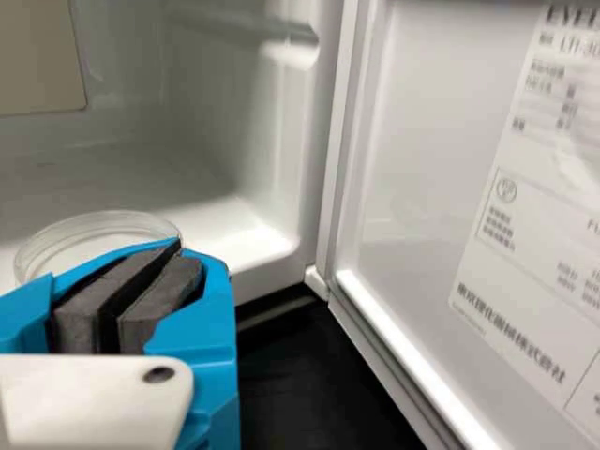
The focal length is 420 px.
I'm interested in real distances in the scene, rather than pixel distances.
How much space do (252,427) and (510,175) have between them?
0.782ft

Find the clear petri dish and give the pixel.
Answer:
[89, 239]

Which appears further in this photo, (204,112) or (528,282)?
(204,112)

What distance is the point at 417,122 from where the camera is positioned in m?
0.20

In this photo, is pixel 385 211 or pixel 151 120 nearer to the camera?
pixel 385 211

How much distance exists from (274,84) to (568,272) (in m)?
0.23

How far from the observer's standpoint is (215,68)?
1.277ft

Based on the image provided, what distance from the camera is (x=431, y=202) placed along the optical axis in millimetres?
202

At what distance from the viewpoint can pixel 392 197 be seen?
23.3cm

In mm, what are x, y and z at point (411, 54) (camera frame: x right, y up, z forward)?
(54, 79, 200)

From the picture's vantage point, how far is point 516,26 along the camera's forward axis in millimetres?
147

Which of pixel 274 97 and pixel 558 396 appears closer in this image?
pixel 558 396

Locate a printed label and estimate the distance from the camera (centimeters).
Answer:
(539, 252), 15.1 centimeters

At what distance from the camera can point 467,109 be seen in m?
0.17

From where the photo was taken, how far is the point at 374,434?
292mm

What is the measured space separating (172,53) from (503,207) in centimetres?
41.2

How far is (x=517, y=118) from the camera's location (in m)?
0.15

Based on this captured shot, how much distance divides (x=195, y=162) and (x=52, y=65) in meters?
0.17

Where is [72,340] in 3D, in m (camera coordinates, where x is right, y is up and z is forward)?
(-0.050, -0.027, 0.095)
